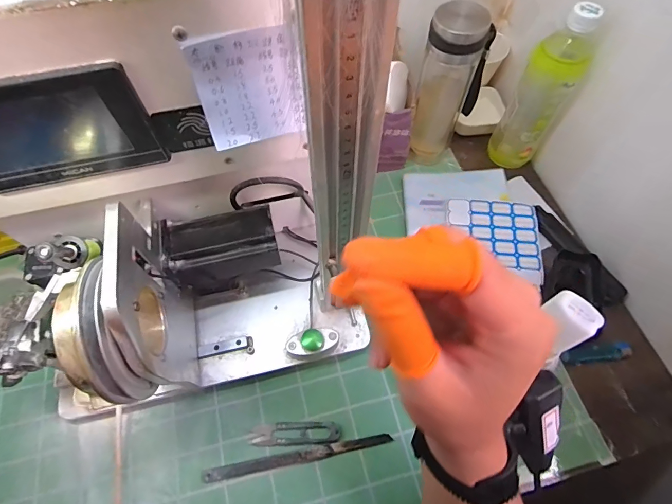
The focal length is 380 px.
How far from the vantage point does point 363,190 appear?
0.25 m

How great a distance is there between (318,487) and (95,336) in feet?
0.89

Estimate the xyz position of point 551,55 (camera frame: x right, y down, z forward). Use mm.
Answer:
(248, -225, 445)

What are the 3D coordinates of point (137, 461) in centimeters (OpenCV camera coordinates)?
(-21.0, 22.2, 40.1)

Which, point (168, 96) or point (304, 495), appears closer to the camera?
point (168, 96)

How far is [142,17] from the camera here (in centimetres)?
21.1

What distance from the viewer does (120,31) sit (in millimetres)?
215

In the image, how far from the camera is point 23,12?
196 millimetres

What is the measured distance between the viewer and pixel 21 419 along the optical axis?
42.1 centimetres

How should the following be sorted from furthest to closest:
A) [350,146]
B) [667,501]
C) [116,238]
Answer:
[667,501], [116,238], [350,146]

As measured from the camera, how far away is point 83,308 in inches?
10.42

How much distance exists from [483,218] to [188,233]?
0.37 m

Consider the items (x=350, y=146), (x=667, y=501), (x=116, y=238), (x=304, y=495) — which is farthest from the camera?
(x=667, y=501)

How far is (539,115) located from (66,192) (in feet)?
1.74

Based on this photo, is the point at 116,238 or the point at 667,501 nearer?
the point at 116,238

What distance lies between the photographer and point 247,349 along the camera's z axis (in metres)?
0.43

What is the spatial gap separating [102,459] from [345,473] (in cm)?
25.6

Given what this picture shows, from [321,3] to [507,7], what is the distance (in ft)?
1.84

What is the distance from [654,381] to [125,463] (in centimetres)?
58.4

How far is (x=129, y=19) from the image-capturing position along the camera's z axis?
0.21 meters

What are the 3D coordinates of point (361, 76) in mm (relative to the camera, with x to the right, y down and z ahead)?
(12, -81, 177)

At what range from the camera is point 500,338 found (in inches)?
6.25
